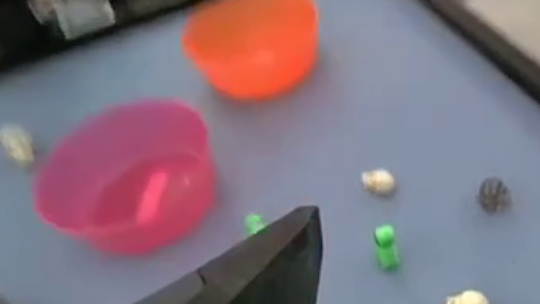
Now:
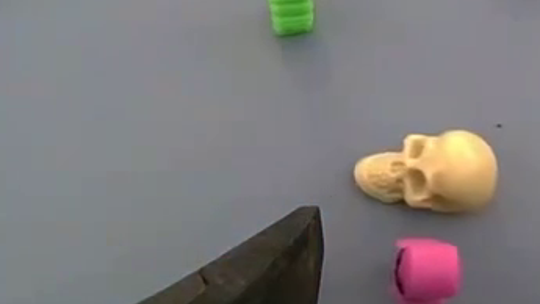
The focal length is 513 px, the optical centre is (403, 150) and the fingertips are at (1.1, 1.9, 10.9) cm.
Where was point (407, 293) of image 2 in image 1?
out of view
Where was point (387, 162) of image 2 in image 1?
out of view
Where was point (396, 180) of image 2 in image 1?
out of view
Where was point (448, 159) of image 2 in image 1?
[465, 302]
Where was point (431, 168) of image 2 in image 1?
out of view
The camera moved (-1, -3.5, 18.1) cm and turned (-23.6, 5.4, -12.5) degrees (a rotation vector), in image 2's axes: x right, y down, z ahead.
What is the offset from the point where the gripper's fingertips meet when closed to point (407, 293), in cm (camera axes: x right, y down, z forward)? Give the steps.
Match in image 1: out of view, so can't triangulate
Estimated depth ~ 10.0 cm
Right of the camera = (x - centre x) * depth / focal length = (407 - 403) * 10.0 / 513 = 0.1 cm
Down from the camera = (y - centre y) * depth / focal length = (293 - 150) * 10.0 / 513 = 2.8 cm
From the fingertips = (right, down, depth) - fingertips = (0.1, 2.8, 10.0) - (1.1, 1.9, 10.9) = (-1.0, 0.9, -0.9) cm
Would the fingertips close on that exact spot? yes
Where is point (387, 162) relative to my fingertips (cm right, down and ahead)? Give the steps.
Match in image 1: out of view, so can't triangulate
Estimated depth ~ 12.7 cm
Right of the camera = (x - centre x) * depth / focal length = (387 - 403) * 12.7 / 513 = -0.4 cm
Down from the camera = (y - centre y) * depth / focal length = (162 - 150) * 12.7 / 513 = 0.3 cm
From the fingertips = (right, down, depth) - fingertips = (-0.4, 0.3, 12.7) - (1.1, 1.9, 10.9) = (-1.5, -1.6, 1.8) cm
Would the fingertips close on that exact spot? no
